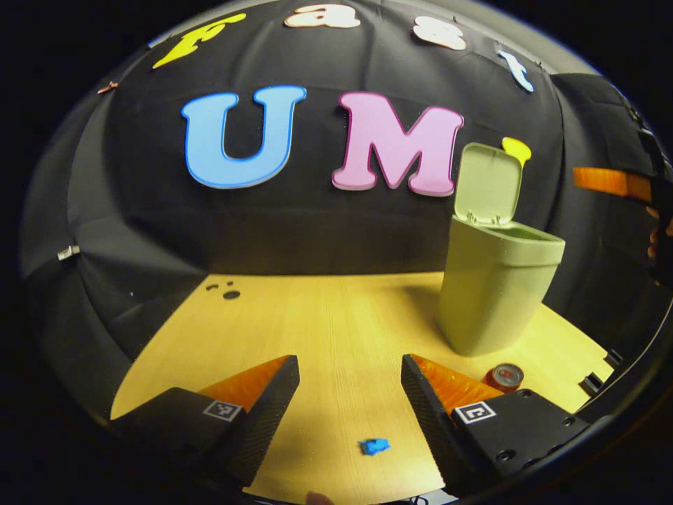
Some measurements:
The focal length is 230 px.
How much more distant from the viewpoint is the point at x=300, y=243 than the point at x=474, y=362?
by 0.299 m
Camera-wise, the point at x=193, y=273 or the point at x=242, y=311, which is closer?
The point at x=242, y=311, I think.
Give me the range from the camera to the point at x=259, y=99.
Maybe 0.397 m.
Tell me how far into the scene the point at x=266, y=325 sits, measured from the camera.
0.482 m or so.
